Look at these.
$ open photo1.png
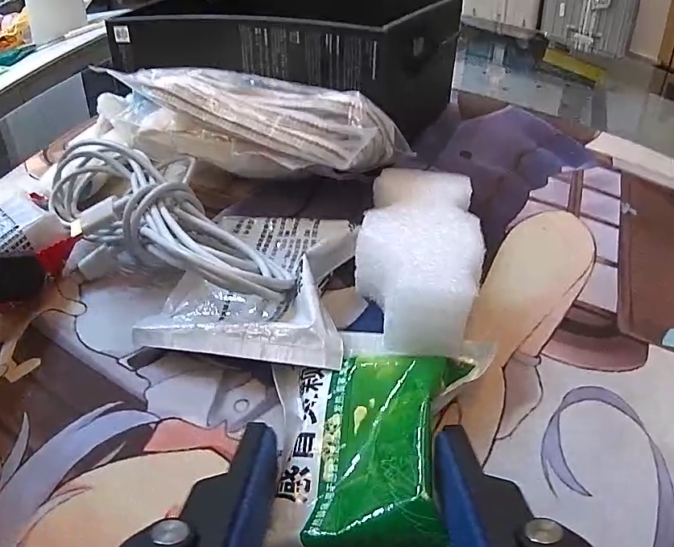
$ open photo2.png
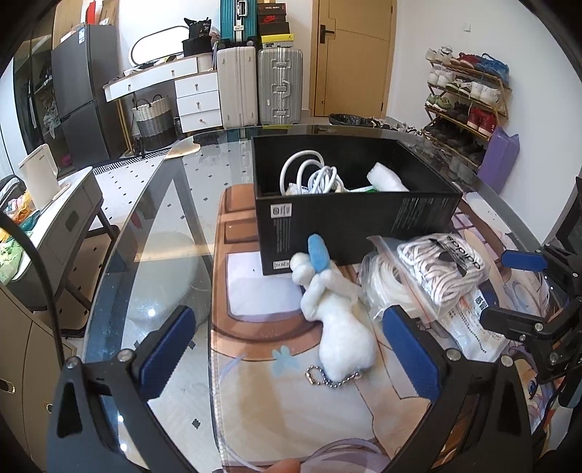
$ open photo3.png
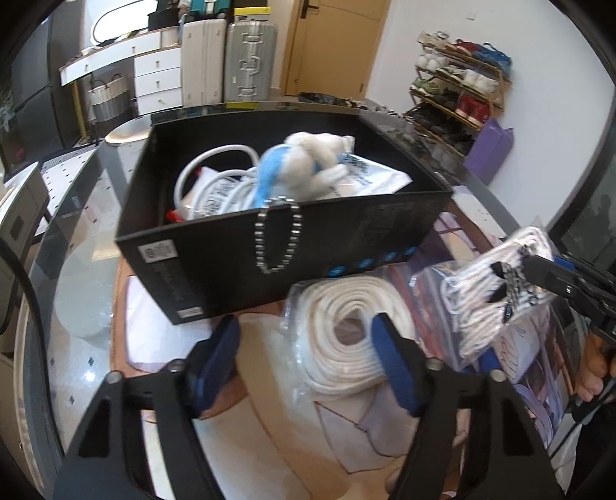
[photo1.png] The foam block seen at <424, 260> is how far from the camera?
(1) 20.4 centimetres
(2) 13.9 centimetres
2
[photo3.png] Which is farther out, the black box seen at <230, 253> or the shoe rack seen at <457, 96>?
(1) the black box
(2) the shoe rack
2
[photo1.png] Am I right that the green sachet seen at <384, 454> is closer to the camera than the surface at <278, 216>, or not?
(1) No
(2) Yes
2
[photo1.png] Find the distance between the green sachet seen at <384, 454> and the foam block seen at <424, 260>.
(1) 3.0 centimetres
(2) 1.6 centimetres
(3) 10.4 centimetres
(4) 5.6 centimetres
4
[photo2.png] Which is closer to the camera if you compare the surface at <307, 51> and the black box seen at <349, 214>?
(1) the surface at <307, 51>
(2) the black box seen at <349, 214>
2
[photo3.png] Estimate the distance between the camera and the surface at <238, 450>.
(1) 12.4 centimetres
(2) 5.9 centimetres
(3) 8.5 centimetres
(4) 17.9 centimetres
3
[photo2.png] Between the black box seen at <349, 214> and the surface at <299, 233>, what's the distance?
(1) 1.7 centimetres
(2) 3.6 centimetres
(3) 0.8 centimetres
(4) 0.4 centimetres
2
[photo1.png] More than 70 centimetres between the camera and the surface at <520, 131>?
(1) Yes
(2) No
2
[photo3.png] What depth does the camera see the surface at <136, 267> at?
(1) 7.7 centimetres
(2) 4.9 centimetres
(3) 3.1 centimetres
1
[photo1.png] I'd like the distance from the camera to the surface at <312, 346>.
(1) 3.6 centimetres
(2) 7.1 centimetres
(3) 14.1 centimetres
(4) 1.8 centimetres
3
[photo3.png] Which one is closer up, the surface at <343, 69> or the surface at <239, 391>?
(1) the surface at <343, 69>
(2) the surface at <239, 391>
2
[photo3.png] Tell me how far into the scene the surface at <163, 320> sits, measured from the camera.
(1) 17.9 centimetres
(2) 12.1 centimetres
2
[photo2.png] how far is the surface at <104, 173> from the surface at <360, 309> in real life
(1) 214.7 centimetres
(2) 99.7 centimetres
1
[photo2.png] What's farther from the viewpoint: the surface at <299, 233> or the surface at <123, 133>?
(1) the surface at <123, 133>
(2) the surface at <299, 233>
1
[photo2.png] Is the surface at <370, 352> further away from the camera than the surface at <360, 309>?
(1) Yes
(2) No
2
